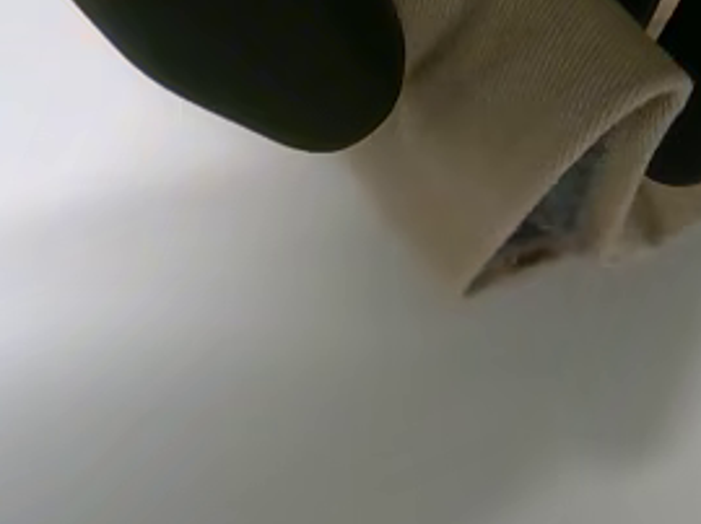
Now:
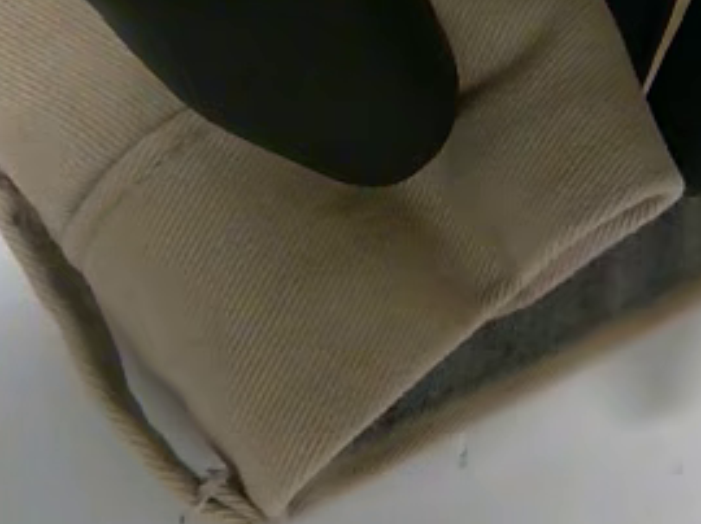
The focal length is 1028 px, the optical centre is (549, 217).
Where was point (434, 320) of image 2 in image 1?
moved
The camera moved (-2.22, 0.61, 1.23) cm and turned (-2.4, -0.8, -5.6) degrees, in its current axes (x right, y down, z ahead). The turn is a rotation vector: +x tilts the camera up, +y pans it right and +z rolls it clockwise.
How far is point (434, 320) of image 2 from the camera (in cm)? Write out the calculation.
Same point in image 1: it moved, so can't triangulate
Depth by eye: about 11.2 cm
